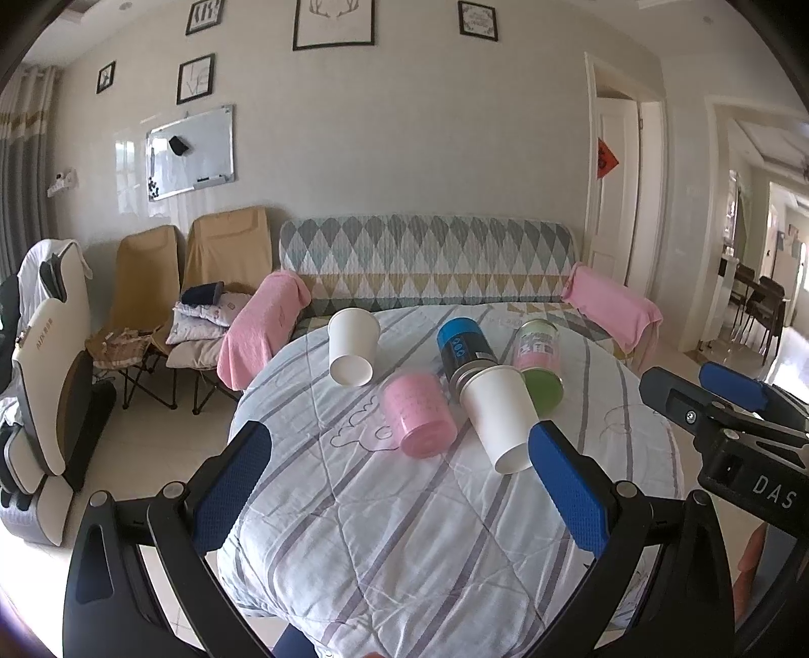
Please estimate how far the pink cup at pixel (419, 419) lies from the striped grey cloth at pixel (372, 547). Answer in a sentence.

That's roughly 4.5 inches.

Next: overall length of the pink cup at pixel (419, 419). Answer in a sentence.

That's around 3.3 inches.

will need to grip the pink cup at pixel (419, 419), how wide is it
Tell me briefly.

Around 2.2 inches, I'd say.

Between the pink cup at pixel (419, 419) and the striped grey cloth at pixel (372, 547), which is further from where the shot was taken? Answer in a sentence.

The pink cup is deeper.

